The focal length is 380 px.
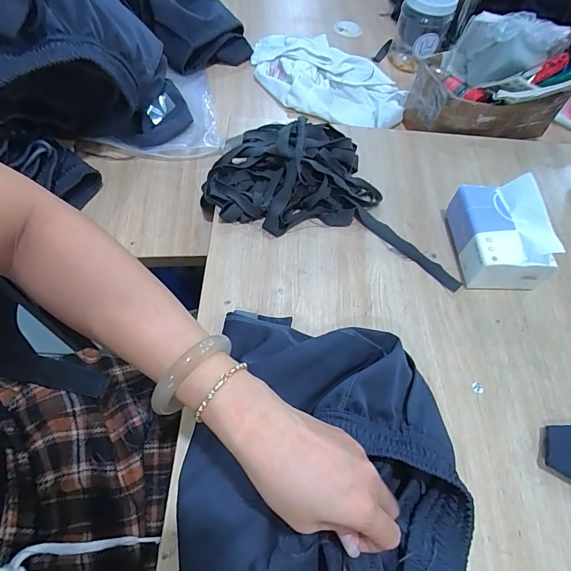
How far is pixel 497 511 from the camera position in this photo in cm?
34.0

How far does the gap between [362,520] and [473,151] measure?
556mm

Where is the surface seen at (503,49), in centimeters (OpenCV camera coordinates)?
(33.1, -35.8, 57.5)

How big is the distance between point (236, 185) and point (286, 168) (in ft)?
0.232

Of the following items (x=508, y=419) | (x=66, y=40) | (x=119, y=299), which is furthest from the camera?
(x=66, y=40)

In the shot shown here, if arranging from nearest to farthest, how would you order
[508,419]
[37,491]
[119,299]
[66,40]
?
[119,299] → [37,491] → [508,419] → [66,40]

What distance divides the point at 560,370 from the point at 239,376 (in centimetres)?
36.6

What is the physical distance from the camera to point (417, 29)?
0.697m

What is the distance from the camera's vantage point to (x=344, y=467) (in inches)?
9.80

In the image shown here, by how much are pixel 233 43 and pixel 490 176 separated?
1.665 feet

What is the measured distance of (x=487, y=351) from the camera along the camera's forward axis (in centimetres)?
41.9

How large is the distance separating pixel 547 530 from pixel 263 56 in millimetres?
799

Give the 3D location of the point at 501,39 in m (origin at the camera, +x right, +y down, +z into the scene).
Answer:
(0.318, -0.362, 0.558)

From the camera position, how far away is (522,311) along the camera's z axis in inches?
17.57

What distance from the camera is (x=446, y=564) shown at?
284 mm

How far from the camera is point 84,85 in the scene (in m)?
0.515

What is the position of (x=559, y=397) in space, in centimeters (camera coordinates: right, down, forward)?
(28.8, 11.8, 39.8)

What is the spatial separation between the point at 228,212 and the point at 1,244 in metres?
0.255

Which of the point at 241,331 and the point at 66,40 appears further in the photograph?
the point at 66,40

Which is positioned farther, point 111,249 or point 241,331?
point 241,331

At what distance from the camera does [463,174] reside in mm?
558

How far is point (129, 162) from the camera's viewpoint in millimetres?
574

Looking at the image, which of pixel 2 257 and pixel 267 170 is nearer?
pixel 2 257
